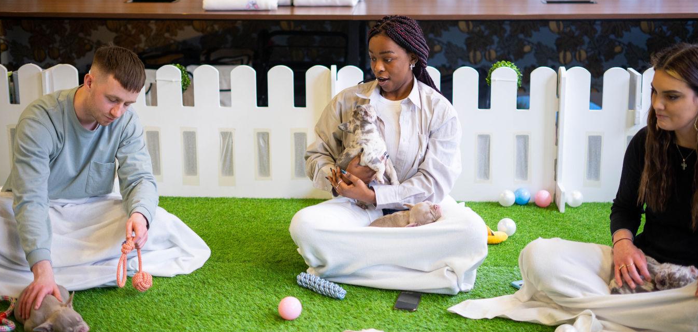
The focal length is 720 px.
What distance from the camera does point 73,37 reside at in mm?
5849

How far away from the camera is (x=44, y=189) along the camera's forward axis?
250 centimetres

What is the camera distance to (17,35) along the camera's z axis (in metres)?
5.85

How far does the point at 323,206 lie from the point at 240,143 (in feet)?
3.86

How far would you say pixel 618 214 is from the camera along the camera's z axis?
8.10 ft

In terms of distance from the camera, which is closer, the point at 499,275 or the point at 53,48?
the point at 499,275

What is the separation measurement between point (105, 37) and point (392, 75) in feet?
12.6

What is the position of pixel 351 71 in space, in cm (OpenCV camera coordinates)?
(1, -50, 376)

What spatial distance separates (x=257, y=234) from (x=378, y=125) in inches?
34.9

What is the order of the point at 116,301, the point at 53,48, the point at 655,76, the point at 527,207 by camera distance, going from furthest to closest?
the point at 53,48, the point at 527,207, the point at 116,301, the point at 655,76

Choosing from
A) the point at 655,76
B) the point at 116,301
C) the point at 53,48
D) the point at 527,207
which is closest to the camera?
the point at 655,76

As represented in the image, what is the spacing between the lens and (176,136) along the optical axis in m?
3.87

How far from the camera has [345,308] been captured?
2.55 meters

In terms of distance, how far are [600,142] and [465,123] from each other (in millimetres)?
719

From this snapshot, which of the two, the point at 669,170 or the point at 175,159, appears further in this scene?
the point at 175,159

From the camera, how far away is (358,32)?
443cm

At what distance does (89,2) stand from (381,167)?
3.21 meters

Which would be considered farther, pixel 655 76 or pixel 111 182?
pixel 111 182

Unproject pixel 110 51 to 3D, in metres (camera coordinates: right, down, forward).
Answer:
(-0.83, -0.40, 2.49)

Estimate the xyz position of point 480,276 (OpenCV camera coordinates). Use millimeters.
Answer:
(522, 439, 2838)

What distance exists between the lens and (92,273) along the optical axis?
105 inches

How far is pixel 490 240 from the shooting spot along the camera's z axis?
10.5 ft

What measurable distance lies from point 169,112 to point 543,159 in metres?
2.02
